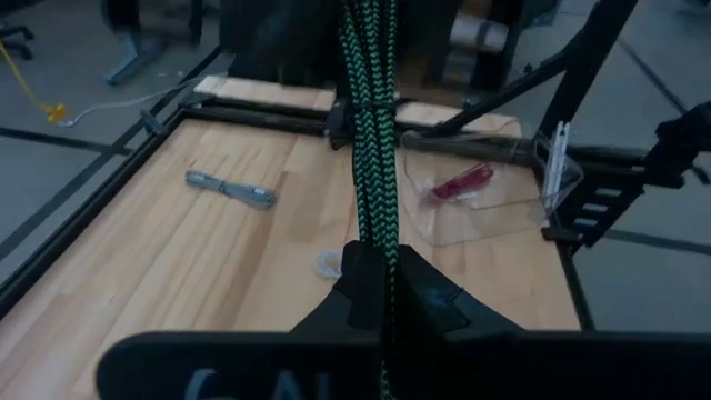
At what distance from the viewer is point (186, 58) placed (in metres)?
2.87

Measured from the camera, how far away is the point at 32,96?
92.10 inches

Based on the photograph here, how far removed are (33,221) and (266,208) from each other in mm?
1679

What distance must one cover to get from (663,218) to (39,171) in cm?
333.2

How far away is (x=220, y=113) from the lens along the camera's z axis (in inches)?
29.60

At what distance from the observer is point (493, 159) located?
0.73 metres

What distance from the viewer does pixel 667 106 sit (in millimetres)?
2918

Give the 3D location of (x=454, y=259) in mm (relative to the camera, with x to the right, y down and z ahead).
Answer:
(147, 85, 545)

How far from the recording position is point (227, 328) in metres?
0.44

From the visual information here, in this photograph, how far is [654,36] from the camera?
400.2 centimetres

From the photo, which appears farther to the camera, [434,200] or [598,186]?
[598,186]

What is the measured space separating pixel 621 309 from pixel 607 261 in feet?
0.84

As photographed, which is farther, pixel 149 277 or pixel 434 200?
pixel 434 200

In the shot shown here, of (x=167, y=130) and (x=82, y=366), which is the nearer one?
(x=82, y=366)

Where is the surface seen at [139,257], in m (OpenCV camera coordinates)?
(-0.312, 0.077, 0.510)

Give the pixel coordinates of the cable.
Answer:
[372, 167]

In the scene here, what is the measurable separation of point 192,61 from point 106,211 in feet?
8.87

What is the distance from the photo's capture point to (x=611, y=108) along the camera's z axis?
111.00 inches

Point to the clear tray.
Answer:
(489, 211)
